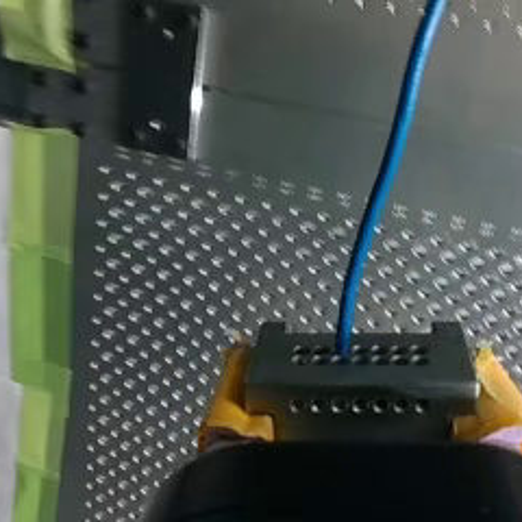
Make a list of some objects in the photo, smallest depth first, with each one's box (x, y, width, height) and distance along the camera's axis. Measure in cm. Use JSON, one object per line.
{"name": "black metal bracket", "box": [117, 2, 85, 155], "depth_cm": 42.9}
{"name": "green tape", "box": [9, 126, 69, 396], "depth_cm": 47.2}

